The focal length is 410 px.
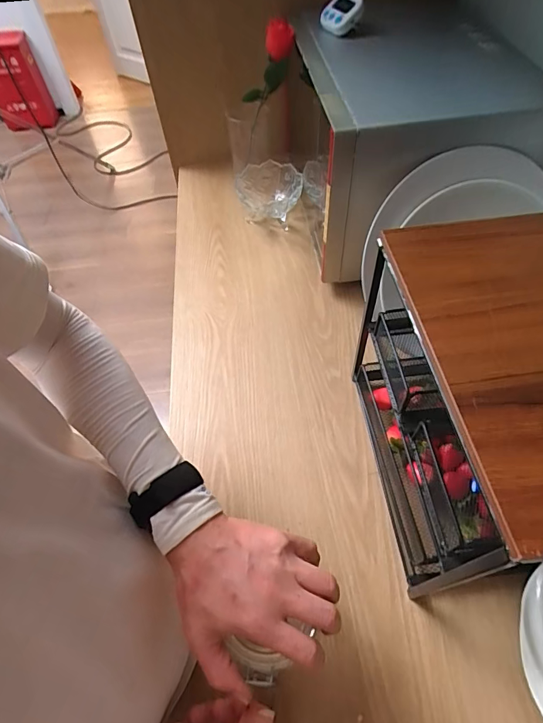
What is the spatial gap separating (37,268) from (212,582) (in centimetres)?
28.6

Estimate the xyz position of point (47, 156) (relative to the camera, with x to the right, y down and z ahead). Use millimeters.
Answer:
(-1077, -990, 1960)

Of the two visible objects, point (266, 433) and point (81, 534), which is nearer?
point (81, 534)

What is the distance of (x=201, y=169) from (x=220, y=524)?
2.621 ft

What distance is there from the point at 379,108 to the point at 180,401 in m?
0.526

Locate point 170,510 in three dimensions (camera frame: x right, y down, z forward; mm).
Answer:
(-84, 124, 339)

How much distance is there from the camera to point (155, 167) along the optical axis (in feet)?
6.948

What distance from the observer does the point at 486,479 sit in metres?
0.262

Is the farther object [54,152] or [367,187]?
[54,152]

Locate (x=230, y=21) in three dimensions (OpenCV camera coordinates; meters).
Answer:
(-0.061, -0.508, 0.609)

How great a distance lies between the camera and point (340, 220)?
63.3cm

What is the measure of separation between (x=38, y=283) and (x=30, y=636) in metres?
0.245

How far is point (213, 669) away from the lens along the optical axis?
1.005ft

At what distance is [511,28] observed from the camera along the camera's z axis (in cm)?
39.6

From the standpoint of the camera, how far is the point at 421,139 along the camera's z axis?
49.5cm

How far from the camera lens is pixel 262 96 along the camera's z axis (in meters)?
0.705

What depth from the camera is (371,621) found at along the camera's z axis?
0.443m

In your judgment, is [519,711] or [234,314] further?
[234,314]

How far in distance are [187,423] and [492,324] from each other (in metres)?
0.405

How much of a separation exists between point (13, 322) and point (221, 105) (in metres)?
0.647

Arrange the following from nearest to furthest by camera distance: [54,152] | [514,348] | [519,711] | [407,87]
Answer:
[514,348], [519,711], [407,87], [54,152]

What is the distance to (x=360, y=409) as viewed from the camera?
58.4cm

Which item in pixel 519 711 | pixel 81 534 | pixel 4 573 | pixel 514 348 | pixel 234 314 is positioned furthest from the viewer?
pixel 234 314
